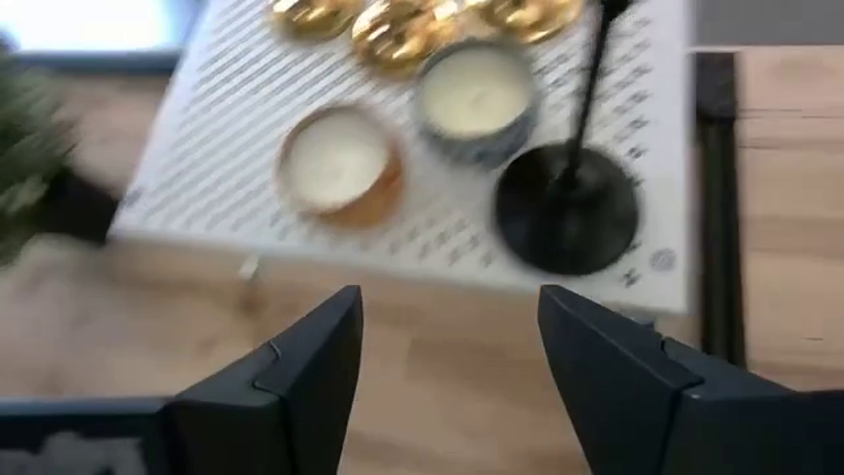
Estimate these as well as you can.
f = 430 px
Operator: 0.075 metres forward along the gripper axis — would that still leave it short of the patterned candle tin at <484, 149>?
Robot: yes
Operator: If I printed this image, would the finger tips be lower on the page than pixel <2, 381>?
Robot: no
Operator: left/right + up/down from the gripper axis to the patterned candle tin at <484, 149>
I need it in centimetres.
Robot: right by 2.0 centimetres, then up by 2.3 centimetres
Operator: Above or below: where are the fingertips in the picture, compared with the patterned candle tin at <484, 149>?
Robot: below
